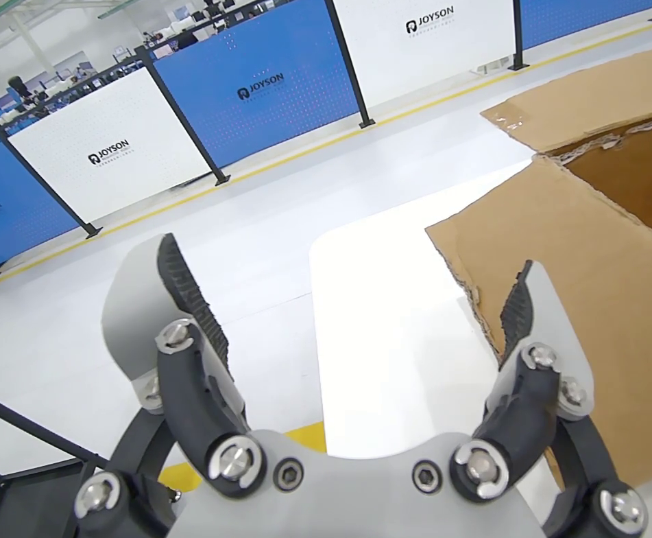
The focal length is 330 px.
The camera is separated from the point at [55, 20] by 582.0 centimeters.
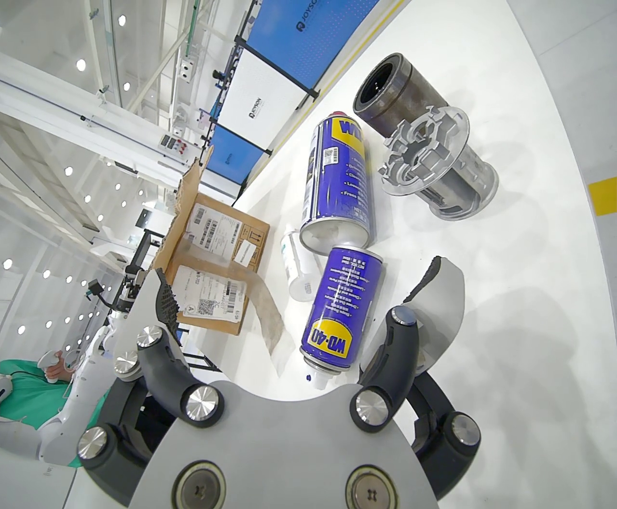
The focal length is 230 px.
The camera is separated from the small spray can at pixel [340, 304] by 18.2 centimeters.
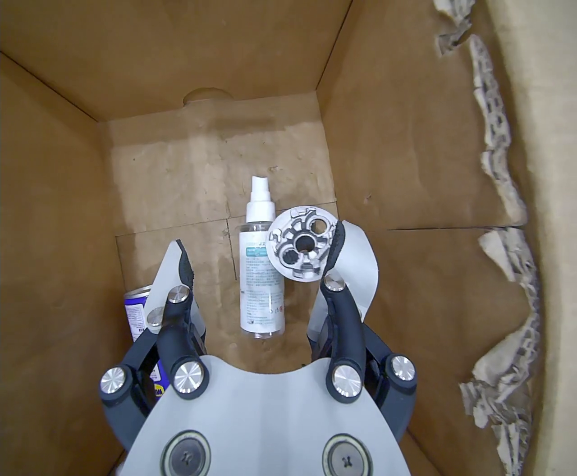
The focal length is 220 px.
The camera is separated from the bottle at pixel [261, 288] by 17.3 centimeters.
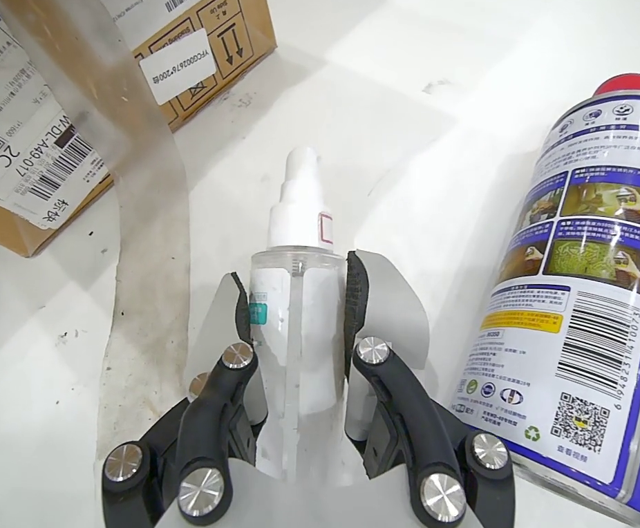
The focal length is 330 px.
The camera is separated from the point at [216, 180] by 21.0 centimeters.
